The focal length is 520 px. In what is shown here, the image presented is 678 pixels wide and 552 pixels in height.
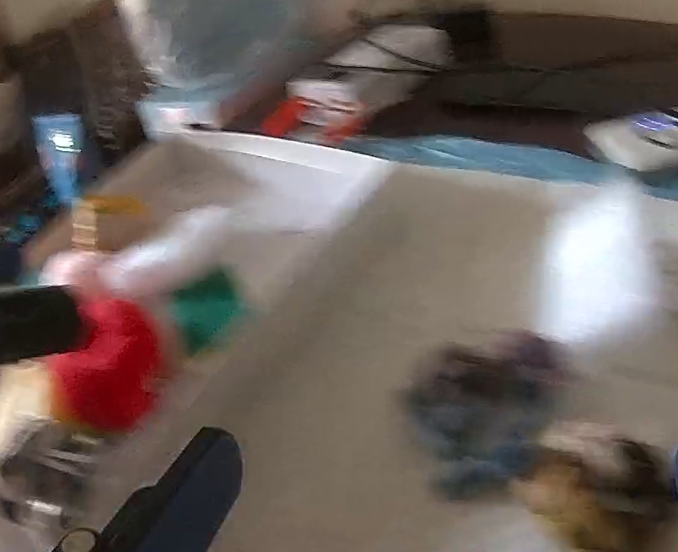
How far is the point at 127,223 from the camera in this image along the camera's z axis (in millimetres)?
332

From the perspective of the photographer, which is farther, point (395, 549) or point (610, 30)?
point (610, 30)

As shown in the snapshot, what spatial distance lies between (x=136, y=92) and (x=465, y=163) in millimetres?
1090

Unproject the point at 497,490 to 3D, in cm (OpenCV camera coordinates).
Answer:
(5.7, 8.3, 18.0)

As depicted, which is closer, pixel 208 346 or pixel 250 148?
pixel 208 346

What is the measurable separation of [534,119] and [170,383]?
317mm

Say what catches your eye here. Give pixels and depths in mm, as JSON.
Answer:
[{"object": "white foam block", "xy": [594, 271], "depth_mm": 198}, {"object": "blue-grey scrunchie", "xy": [485, 397], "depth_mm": 190}]

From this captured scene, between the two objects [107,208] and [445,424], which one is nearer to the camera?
[445,424]

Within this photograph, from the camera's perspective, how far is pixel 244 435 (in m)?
0.238

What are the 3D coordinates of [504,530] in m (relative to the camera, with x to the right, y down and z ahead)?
(0.057, 0.094, 0.168)

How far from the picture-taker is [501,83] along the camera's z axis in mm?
425

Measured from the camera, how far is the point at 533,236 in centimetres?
27.7

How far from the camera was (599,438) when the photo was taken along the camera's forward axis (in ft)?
0.527

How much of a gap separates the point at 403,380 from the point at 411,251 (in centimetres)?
9.0

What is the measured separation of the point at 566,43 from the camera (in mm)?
476

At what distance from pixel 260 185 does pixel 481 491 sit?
285mm

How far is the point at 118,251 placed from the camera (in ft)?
1.070

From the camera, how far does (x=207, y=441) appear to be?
0.103 meters
